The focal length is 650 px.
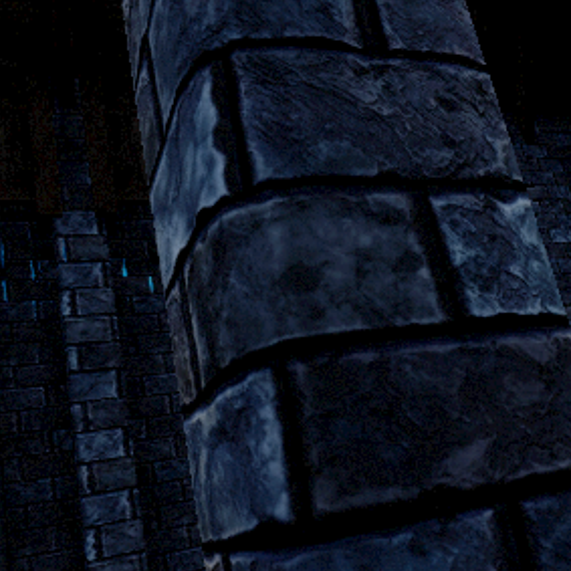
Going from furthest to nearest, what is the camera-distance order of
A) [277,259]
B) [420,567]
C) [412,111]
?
[412,111]
[277,259]
[420,567]

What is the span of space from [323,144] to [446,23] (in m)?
0.34

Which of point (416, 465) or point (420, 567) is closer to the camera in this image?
point (420, 567)

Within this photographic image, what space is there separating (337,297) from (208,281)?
0.18m

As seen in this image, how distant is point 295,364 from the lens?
2.34 feet

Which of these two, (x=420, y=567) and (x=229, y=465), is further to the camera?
(x=229, y=465)

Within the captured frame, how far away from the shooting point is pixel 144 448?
5439 mm

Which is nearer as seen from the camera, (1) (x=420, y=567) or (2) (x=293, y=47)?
(1) (x=420, y=567)

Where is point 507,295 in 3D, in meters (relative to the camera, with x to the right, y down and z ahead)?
(0.29, 0.02, 0.83)

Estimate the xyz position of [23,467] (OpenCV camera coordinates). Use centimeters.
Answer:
(-207, 146, 508)

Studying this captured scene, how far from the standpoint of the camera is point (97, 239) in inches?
226

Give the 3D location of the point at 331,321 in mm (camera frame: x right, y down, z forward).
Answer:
(54, 44, 735)

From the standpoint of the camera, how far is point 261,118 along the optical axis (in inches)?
32.3

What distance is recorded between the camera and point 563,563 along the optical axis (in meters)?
0.71

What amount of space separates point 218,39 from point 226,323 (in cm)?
38

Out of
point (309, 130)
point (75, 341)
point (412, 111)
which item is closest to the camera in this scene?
point (309, 130)

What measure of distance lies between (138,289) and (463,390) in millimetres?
5435

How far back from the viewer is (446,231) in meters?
0.84

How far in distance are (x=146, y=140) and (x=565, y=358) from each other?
0.78 meters

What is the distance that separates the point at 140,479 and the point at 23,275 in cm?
203

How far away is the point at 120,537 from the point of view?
4.87m

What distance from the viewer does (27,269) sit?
18.7 ft

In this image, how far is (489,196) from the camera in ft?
2.91
